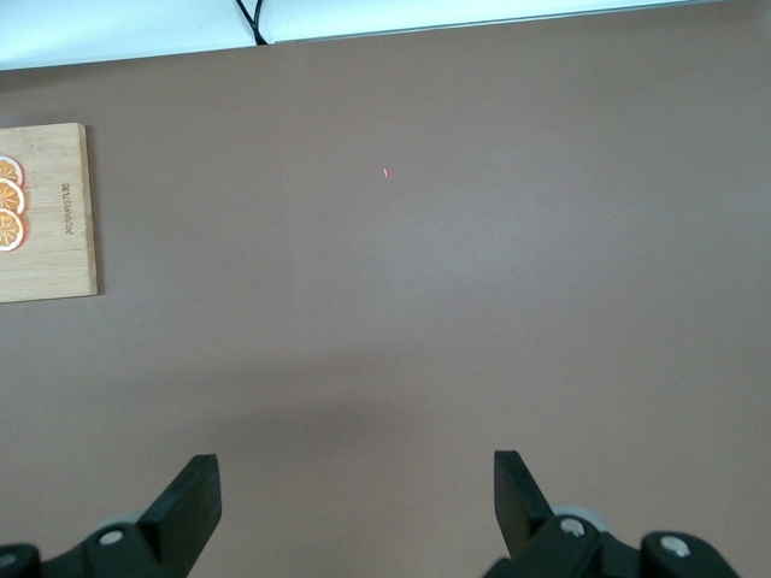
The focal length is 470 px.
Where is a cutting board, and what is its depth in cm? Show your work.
Location: (46, 231)
Endpoints: (36, 127), (49, 297)
Size in the image = √((49 - 36)² + (297 - 127)²) = 170 px
Actual size ≈ 23.5 cm
Depth = focal length · actual size / size in the image = 470 · 23.5 / 170 = 65.0 cm
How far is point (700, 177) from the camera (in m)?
0.630
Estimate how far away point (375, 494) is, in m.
0.640
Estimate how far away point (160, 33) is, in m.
0.647
